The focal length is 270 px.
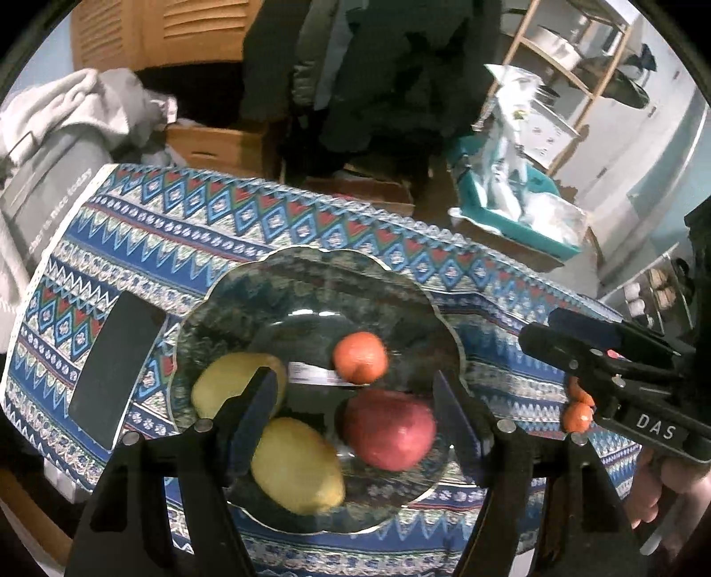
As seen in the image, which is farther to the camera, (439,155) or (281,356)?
(439,155)

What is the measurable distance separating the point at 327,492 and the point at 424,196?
650 millimetres

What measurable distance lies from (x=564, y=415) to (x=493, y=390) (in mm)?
174

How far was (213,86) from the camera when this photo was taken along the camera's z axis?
532 mm

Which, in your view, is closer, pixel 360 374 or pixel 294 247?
pixel 360 374

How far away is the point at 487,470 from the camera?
6.1 cm

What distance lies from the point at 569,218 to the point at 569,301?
0.273 meters

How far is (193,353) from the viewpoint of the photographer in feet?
0.732

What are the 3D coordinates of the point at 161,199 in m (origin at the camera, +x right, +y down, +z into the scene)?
(-0.238, -0.124, 0.259)

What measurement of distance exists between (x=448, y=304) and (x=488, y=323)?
0.052 metres

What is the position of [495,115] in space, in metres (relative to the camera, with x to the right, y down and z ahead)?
(0.264, -0.344, 0.372)

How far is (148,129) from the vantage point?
420 mm

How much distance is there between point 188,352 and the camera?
20.7 centimetres

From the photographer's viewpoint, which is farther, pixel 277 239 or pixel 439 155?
pixel 439 155

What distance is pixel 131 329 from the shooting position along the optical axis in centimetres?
20.6

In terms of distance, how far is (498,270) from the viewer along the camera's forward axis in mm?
325

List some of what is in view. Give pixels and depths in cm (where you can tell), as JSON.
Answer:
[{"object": "scalloped glass plate", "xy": [312, 267]}, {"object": "dark flat slab", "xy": [117, 368]}, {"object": "small orange", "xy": [360, 357], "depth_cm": 21.8}, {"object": "red apple", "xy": [389, 428], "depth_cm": 17.5}]

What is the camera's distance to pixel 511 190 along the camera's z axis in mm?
489
